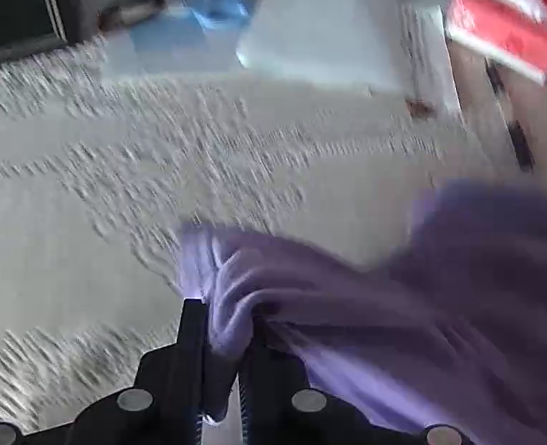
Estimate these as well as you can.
Measured from the camera, the point at x=93, y=436 is 6.6 centimeters away.
Measured from the camera, the point at x=293, y=198 is 28.2 centimeters away.
Measured from the camera, the point at x=81, y=176 is 27.7 centimeters away.
Measured from the camera, the point at x=439, y=48 is 37.8 centimeters away.
Measured from the camera, the point at x=427, y=97 is 33.5 centimeters away.
Measured from the camera, the point at x=311, y=109 is 32.5 centimeters away.
The direct distance between the point at x=439, y=48 and the point at x=311, y=109 works out to 16.4 centimeters.
